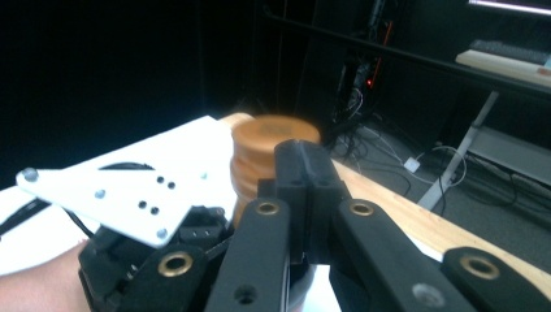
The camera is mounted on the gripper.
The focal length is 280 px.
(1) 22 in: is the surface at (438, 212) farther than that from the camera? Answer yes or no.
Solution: yes
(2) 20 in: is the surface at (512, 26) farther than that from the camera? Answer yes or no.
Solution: yes
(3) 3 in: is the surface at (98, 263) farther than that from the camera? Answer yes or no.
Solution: yes
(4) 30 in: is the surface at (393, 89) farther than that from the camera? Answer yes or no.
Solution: yes
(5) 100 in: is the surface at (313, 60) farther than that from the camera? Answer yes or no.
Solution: no
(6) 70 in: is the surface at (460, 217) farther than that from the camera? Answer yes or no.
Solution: no
